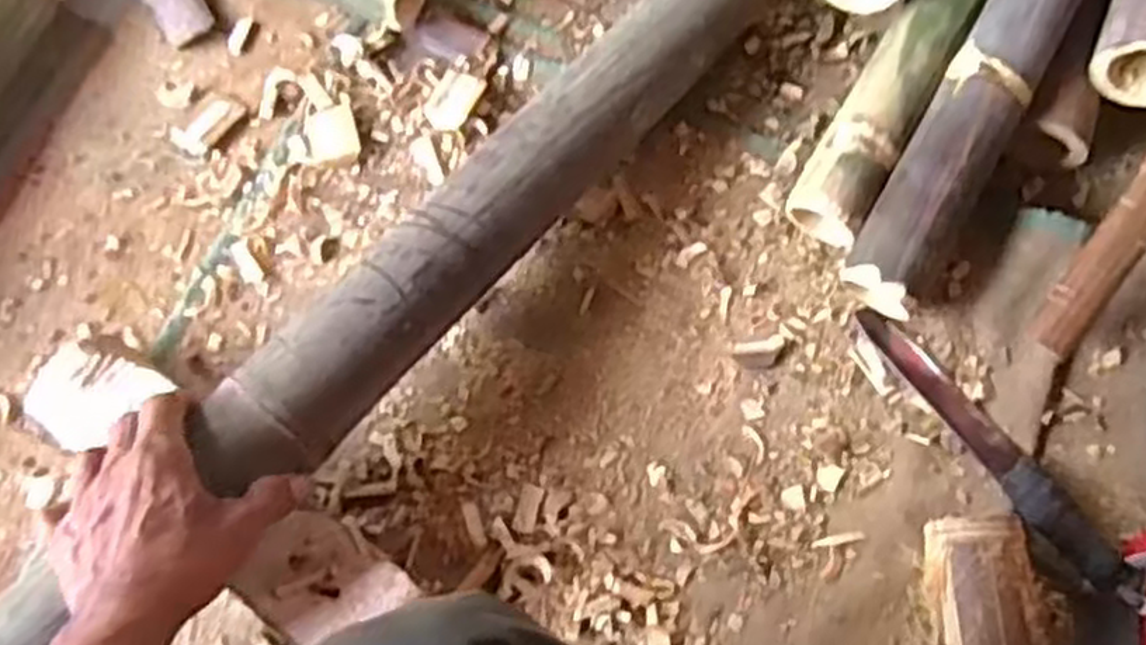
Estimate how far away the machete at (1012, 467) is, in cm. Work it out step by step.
Edges: (857, 310), (1108, 593)
True size ≈ 27.3 cm
Apparent size = √((1108 - 857)² + (593 - 310)²) = 378 px
Focal length ≈ 1020 px
Distance from the camera = focal length · true size / apparent size = 1020 · 27.3 / 378 = 73.7 cm
